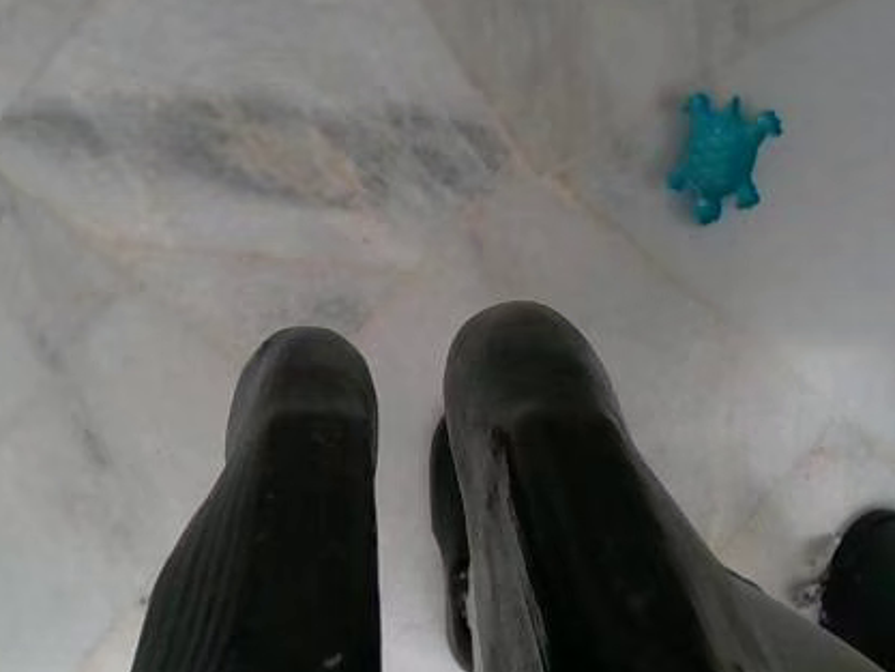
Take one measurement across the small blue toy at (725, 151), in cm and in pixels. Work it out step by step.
Real span ≈ 8.9 cm
Edge pixels: (709, 221), (738, 100)
Span in the image = √((738 - 709)² + (221 - 100)²) = 124 px
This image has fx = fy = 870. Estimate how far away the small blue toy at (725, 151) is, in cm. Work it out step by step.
Depth = focal length × real span / span in the image = 870 × 8.9 / 124 = 62.4 cm
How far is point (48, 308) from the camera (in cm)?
66.3
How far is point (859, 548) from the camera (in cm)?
62.7
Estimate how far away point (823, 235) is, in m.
0.63
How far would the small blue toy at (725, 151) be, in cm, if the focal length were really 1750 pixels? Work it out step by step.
Depth = focal length × real span / span in the image = 1750 × 8.9 / 124 = 125.6 cm
